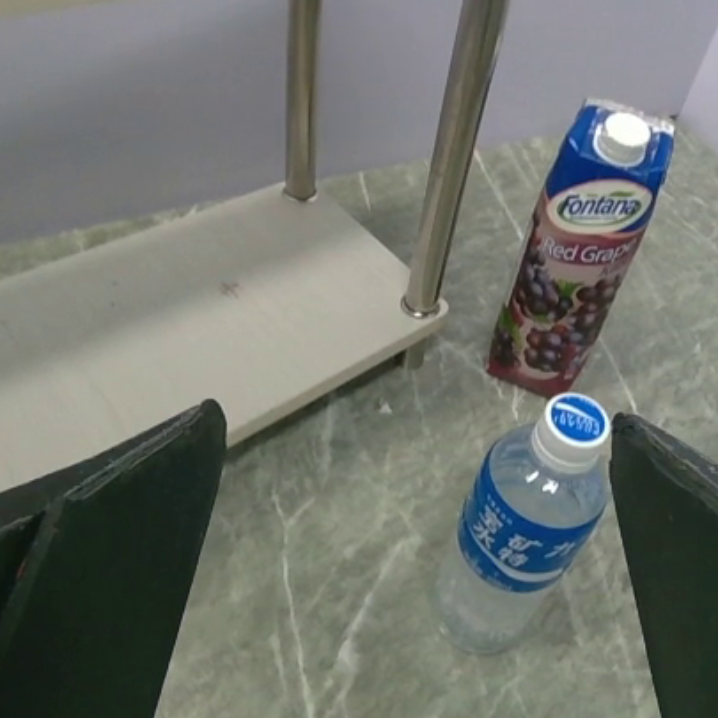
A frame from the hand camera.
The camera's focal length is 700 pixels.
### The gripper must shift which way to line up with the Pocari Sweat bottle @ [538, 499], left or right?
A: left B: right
B

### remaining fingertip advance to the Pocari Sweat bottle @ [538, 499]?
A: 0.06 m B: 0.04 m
A

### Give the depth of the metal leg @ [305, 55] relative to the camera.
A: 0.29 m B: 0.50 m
B

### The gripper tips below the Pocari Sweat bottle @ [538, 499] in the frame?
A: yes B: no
B

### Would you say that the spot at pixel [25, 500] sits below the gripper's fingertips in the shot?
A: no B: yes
B

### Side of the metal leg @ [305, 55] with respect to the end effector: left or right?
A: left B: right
A

